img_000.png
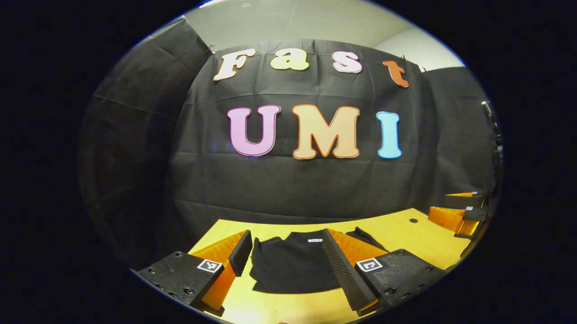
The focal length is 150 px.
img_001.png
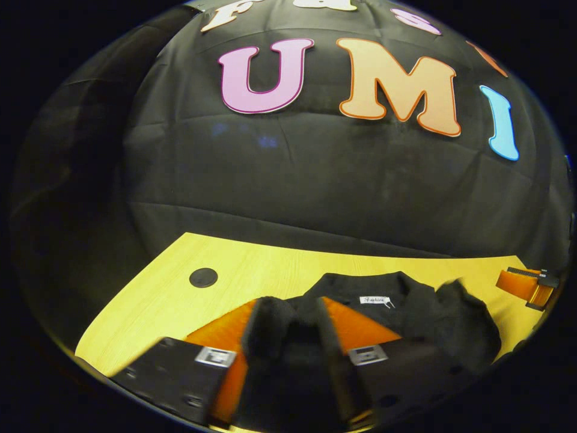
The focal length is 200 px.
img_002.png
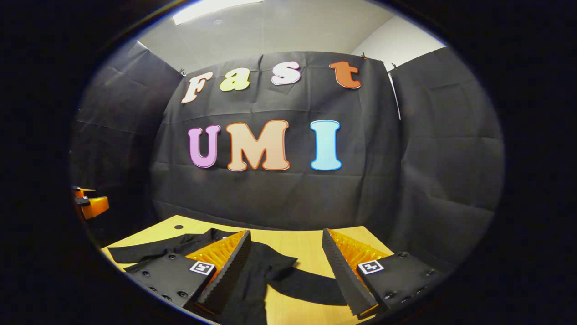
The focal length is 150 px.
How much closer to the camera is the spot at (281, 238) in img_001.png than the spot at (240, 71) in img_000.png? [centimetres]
13.8 cm.
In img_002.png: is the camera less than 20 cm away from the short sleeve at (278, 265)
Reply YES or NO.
NO.
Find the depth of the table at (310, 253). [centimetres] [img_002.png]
43.5 cm.
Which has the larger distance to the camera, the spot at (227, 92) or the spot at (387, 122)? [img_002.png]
The spot at (227, 92).
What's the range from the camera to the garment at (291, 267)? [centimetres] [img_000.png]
26.7 cm.
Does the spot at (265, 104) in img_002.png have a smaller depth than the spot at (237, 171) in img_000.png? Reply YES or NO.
NO.
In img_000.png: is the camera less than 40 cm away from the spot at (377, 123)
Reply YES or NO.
NO.
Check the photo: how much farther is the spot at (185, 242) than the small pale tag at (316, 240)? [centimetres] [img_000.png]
20.5 cm.
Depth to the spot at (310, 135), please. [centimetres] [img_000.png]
66.0 cm.
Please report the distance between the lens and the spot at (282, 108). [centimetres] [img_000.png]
65.6 cm.
